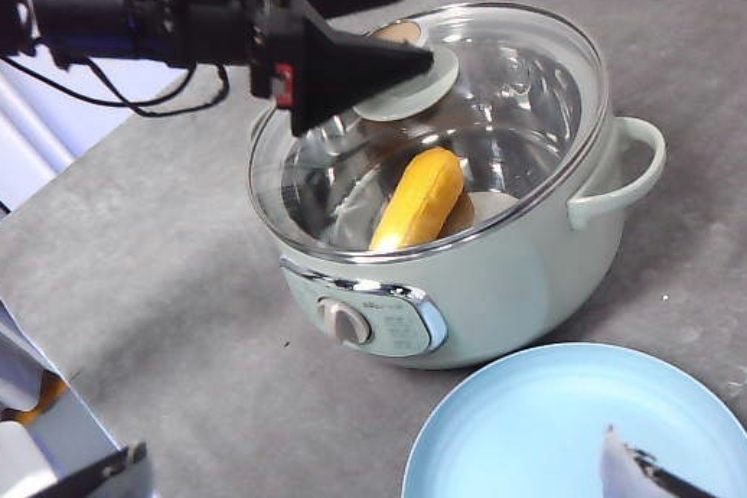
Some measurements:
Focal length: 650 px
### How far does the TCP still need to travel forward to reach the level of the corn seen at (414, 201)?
354 mm forward.

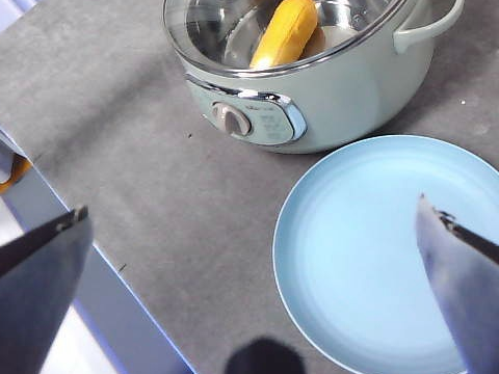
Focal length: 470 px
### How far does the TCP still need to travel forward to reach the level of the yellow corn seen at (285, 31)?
353 mm forward.

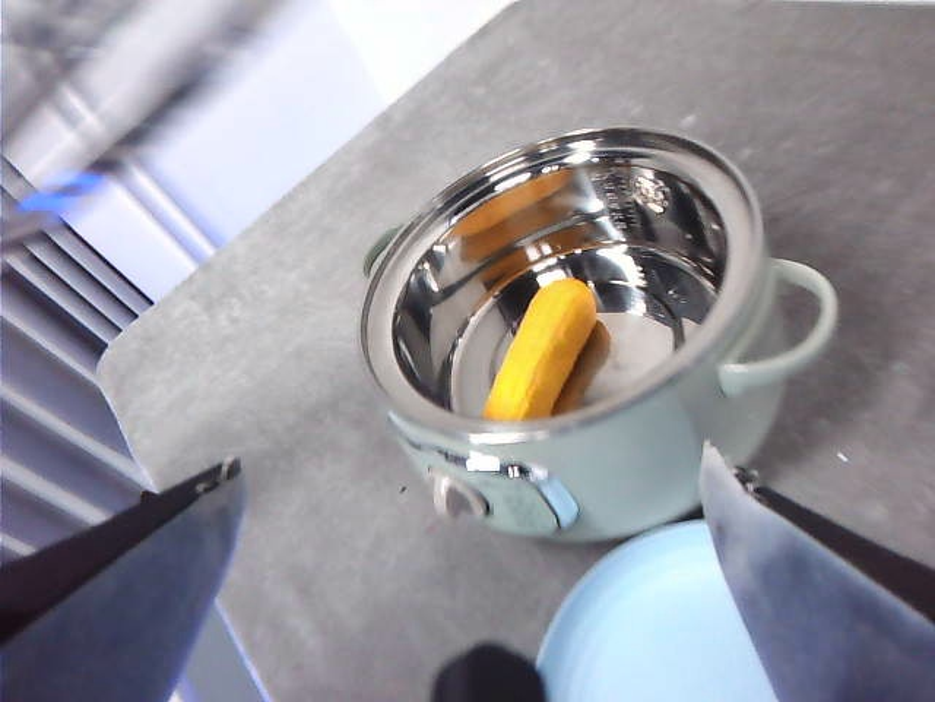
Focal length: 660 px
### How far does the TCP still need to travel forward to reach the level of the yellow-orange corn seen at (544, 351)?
267 mm forward.

